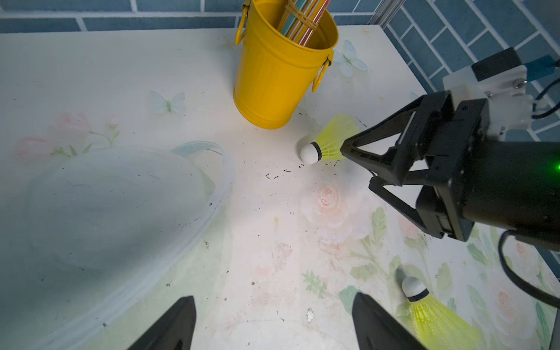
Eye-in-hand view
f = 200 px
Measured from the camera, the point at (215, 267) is 201 mm away.
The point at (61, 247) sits 165 mm from the camera.
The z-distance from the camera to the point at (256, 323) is 198 mm.
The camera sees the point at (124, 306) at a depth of 167 mm.
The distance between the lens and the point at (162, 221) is 197 mm.
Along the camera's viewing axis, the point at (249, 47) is 208 mm out.
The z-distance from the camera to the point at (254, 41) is 198 mm.
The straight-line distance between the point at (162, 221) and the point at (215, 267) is 69 mm.
